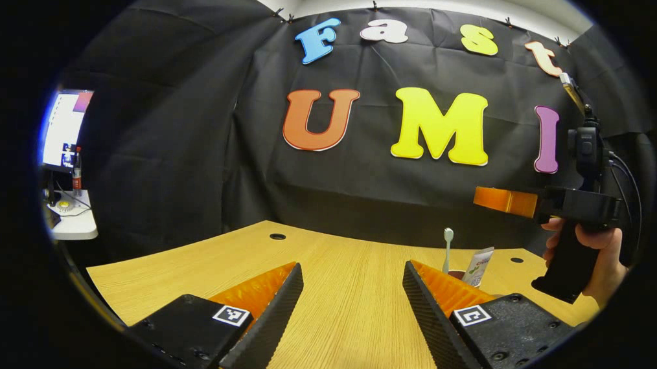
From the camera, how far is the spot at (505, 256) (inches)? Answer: 18.7 in
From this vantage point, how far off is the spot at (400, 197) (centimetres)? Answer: 64.6 cm
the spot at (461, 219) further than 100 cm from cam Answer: No
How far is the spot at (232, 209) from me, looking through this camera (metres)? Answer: 0.769 m
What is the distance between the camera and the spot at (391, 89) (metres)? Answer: 0.647 m
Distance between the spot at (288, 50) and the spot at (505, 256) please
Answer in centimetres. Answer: 130.6 cm
